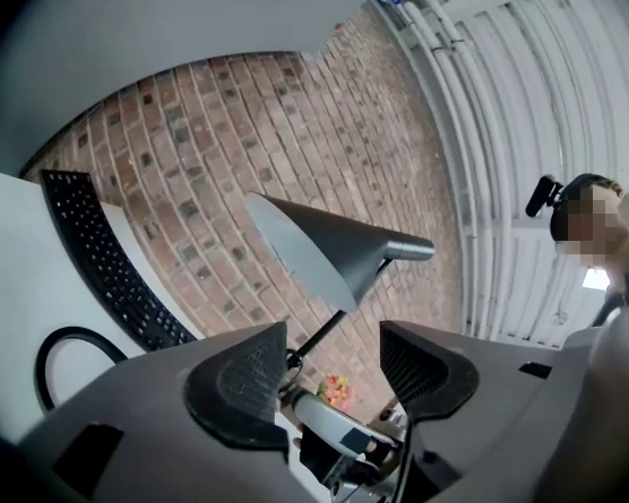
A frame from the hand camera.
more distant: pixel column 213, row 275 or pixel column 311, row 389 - Pixel column 311, row 389
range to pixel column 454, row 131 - 88.9cm
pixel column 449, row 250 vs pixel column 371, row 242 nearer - Pixel column 371, row 242
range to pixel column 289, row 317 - 56.4cm
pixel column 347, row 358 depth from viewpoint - 72.1cm
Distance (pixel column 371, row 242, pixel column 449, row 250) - 141.3cm
